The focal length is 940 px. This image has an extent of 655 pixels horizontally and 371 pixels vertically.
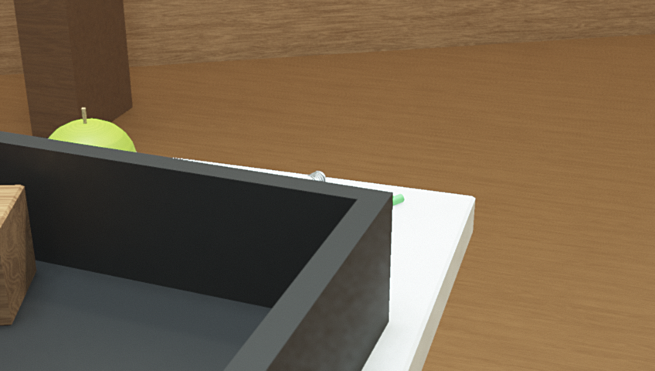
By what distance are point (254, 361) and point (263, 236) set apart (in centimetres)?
15.3

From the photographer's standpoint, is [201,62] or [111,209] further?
[201,62]

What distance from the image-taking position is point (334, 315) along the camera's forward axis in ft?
1.31

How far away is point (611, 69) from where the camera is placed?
12.607 feet

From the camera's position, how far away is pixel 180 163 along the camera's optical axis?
1.618ft

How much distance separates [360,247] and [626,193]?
2.51m

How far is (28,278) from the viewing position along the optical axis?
0.52 meters

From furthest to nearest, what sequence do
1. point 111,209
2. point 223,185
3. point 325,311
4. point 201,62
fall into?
point 201,62, point 111,209, point 223,185, point 325,311

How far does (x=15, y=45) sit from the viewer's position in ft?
12.26

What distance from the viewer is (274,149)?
121.10 inches

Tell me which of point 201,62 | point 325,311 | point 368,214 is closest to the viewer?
point 325,311

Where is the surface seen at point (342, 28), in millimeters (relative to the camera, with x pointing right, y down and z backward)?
(64, -666, -3997)

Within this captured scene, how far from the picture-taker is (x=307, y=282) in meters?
0.38

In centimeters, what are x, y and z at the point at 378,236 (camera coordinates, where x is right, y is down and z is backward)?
(2.4, 2.4, -44.8)

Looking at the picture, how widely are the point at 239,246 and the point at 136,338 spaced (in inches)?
2.75

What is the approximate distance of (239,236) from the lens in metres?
0.49

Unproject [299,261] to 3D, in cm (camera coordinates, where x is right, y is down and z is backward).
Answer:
(-1.4, 3.9, -48.1)

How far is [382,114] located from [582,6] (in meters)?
1.36

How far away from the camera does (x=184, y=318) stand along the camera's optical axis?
1.608 ft

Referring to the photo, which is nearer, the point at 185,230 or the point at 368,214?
the point at 368,214

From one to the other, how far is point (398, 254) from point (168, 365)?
16.5 cm

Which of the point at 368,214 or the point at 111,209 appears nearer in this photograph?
the point at 368,214

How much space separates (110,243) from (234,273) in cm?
7.6
